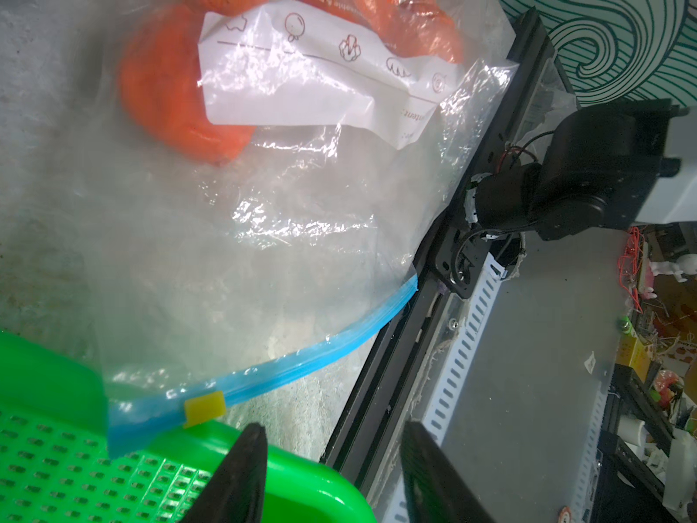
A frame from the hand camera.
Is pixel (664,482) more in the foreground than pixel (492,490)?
no
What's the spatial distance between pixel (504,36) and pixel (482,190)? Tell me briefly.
Looks like 22.8 cm.
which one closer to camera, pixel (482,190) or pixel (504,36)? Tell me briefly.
pixel (482,190)
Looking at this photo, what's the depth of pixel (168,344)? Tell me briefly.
I'd estimate 18.5 cm.
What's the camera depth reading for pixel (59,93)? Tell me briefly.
About 15.8 cm.
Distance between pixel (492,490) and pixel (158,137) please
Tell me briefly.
Straight line: 46.6 cm.
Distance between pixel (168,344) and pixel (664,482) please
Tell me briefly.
Best guess: 90.2 cm.
